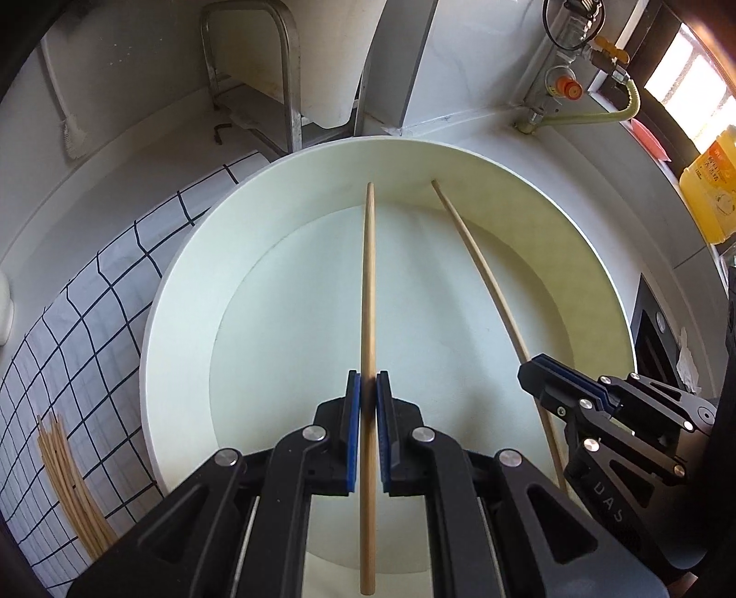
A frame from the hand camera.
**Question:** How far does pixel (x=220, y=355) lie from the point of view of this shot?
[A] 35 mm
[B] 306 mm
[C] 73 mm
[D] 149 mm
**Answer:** D

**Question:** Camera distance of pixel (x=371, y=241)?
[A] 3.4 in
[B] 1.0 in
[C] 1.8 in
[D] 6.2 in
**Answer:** D

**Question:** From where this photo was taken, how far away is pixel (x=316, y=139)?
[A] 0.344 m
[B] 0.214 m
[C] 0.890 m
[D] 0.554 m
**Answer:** B

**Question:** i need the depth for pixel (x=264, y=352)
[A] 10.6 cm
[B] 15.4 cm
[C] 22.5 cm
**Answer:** B

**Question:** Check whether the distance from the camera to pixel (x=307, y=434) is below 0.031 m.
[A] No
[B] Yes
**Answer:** A

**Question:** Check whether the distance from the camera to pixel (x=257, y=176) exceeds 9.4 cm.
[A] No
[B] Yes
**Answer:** B

